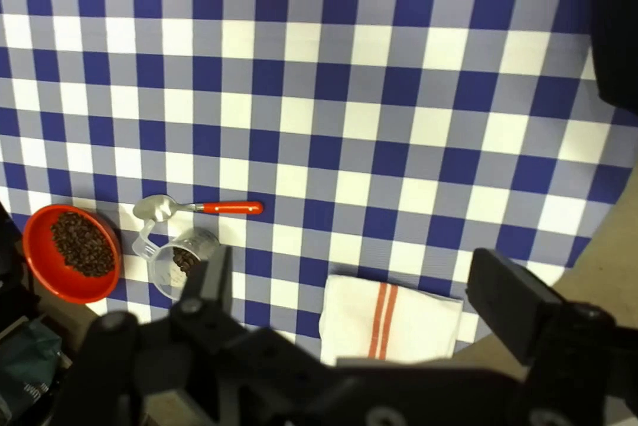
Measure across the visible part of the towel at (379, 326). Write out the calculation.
True size: about 17.6 cm
Edge pixels: (320, 317), (456, 339)
Size in pixels = sqrt((456 - 320)^2 + (339 - 317)^2) = 138 px
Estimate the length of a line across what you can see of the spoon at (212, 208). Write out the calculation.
True size: about 18.8 cm
Edge pixels: (133, 208), (263, 208)
Size in pixels = 263 - 133 = 130 px
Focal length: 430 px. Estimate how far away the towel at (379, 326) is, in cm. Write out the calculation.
Depth = focal length * true size / size in pixels = 430 * 17.6 / 138 = 54.8 cm
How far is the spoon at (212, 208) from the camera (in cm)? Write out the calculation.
Depth = focal length * true size / size in pixels = 430 * 18.8 / 130 = 62.2 cm
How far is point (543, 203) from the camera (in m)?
0.505
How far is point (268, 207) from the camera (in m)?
0.596
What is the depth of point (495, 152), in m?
0.500
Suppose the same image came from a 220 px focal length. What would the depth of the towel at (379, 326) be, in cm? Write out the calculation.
Depth = focal length * true size / size in pixels = 220 * 17.6 / 138 = 28.1 cm
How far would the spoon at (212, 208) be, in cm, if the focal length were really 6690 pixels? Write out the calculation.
Depth = focal length * true size / size in pixels = 6690 * 18.8 / 130 = 967.5 cm
